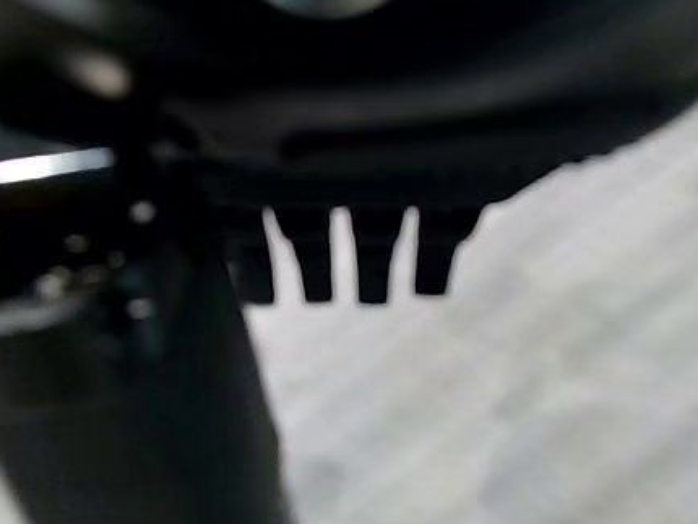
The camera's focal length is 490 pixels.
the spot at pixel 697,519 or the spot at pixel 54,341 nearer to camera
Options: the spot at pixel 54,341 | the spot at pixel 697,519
the spot at pixel 54,341
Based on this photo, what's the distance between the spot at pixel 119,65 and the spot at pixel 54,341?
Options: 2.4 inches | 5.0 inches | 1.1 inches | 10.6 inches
1.1 inches
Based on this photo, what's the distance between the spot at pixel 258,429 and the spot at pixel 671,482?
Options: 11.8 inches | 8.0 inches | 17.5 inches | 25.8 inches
25.8 inches
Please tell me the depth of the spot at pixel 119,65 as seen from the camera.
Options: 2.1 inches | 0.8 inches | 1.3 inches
2.1 inches
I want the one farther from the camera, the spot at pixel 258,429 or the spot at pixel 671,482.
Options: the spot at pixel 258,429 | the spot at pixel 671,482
the spot at pixel 671,482
